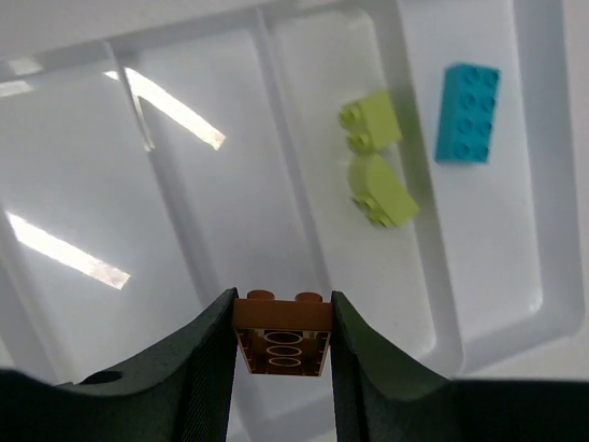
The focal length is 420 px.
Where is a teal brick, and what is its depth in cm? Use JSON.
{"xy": [468, 113], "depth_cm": 27.8}
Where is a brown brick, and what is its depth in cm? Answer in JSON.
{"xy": [282, 334], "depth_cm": 13.6}
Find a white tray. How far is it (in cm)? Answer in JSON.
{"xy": [561, 256], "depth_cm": 32.5}
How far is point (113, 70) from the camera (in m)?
0.235
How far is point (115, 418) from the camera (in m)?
0.050
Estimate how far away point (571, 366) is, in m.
0.372
